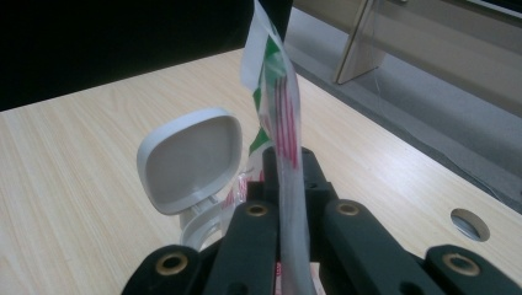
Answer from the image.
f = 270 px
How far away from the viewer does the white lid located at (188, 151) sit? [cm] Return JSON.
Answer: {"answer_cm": 17.2}
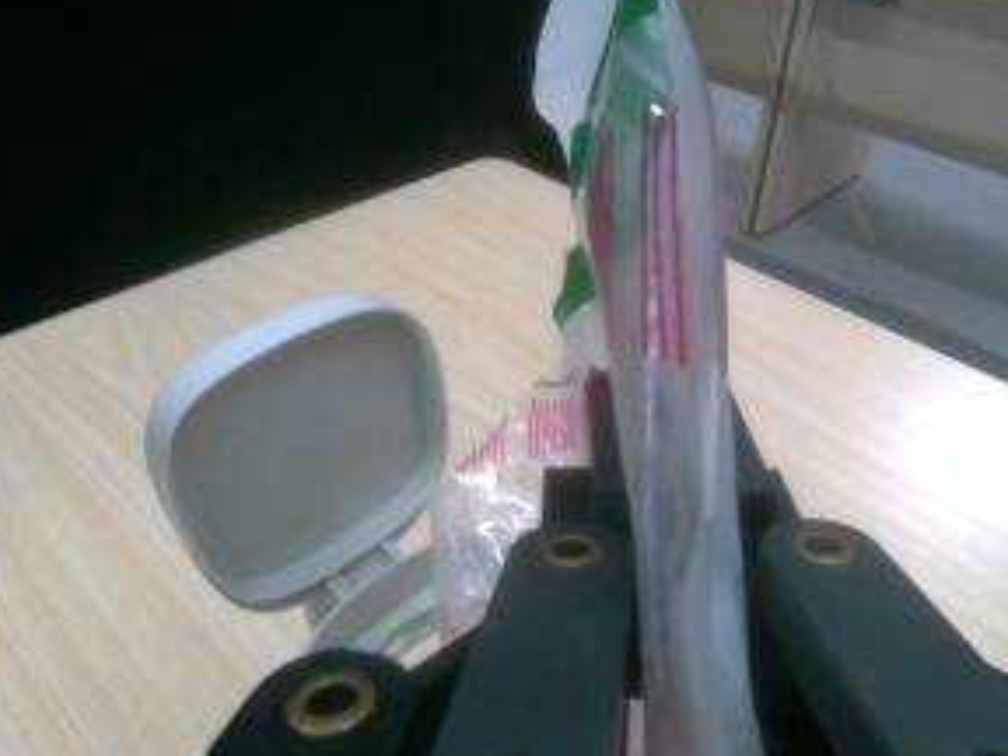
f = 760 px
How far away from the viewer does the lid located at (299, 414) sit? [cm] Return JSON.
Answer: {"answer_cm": 18.1}
